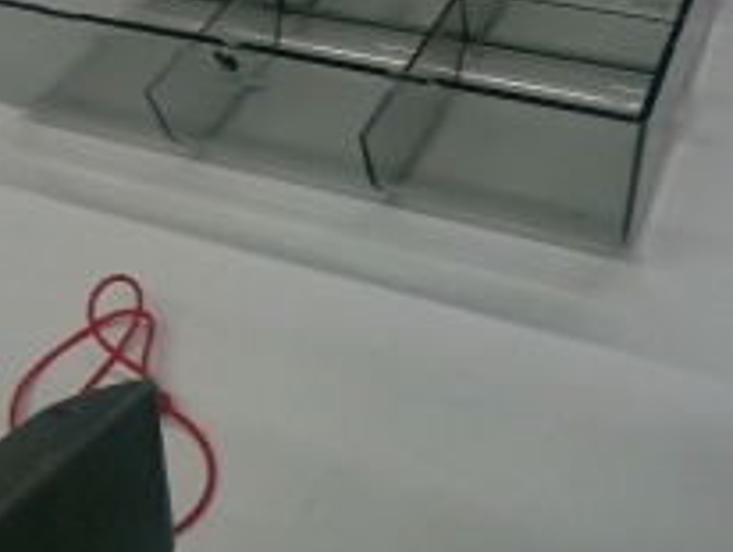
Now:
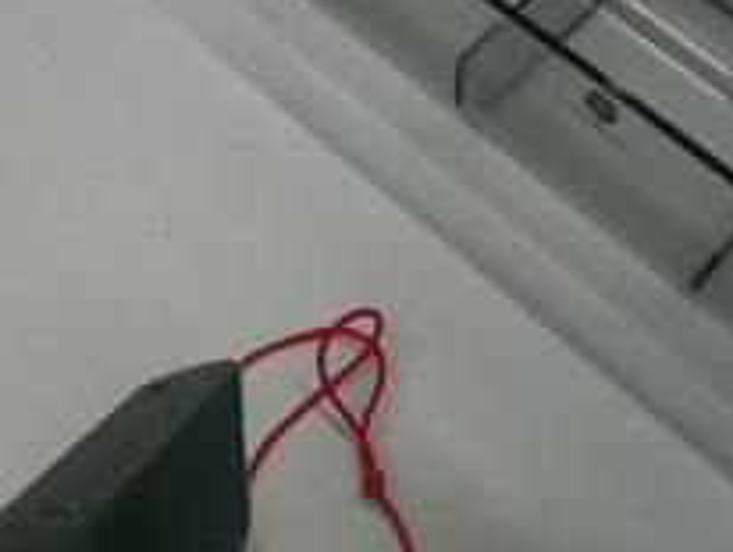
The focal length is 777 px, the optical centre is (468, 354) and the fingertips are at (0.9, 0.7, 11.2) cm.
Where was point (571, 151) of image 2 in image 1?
[277, 146]
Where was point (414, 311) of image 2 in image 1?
[175, 285]
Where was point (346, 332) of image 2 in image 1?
[121, 314]
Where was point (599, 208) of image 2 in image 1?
[300, 167]
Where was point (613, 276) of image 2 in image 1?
[331, 213]
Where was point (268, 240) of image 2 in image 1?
[49, 279]
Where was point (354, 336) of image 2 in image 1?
[127, 315]
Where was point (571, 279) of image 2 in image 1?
[298, 226]
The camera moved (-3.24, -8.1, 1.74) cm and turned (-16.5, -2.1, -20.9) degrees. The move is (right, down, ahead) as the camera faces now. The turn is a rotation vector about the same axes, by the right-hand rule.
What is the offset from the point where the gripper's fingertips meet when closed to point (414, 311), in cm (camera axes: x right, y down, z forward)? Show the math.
Match in image 1: (175, 285)
Lens distortion: small
Without the rotation = (175, 285) rotated by (16.5, 2.1, 20.9) degrees = (271, -52)
Disparity in y = -52 − 311 = -363 px
Pixels from centre = -52 − 354 = -406 px
Depth = (focal length × move down − pixels from centre × move ahead) ÷ disparity = (777 × (-8.1) − (-406) × 1.74) ÷ (-363) = (-6293.7 − (-706.44)) ÷ (-363) = -5587.26 ÷ (-363) = 15.4 cm
Right of the camera = (x − centre x) × depth ÷ focal length = (414 − 468) × 15.4 ÷ 777 = -1.1 cm
Down from the camera = (y − centre y) × depth ÷ focal length = (311 − 354) × 15.4 ÷ 777 = -0.9 cm
Offset = (right, down, depth) − fingertips = (-1.1, -0.9, 15.4) − (0.9, 0.7, 11.2) = (-2.0, -1.6, 4.2) cm
Would closing now pinch that exact spot? no
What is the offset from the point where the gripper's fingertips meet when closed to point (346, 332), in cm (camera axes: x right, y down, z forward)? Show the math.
Match in image 1: (121, 314)
Lens distortion: small
Without the rotation = (121, 314) rotated by (16.5, 2.1, 20.9) degrees = (209, -41)
Disparity in y = -41 − 332 = -373 px
Pixels from centre = -41 − 354 = -395 px
Depth = (focal length × move down − pixels from centre × move ahead) ÷ disparity = (777 × (-8.1) − (-395) × 1.74) ÷ (-373) = (-6293.7 − (-687.3)) ÷ (-373) = -5606.4 ÷ (-373) = 15.0 cm
Right of the camera = (x − centre x) × depth ÷ focal length = (346 − 468) × 15.0 ÷ 777 = -2.4 cm
Down from the camera = (y − centre y) × depth ÷ focal length = (332 − 354) × 15.0 ÷ 777 = -0.4 cm
Offset = (right, down, depth) − fingertips = (-2.4, -0.4, 15.0) − (0.9, 0.7, 11.2) = (-3.3, -1.1, 3.8) cm
Would closing now pinch that exact spot? no
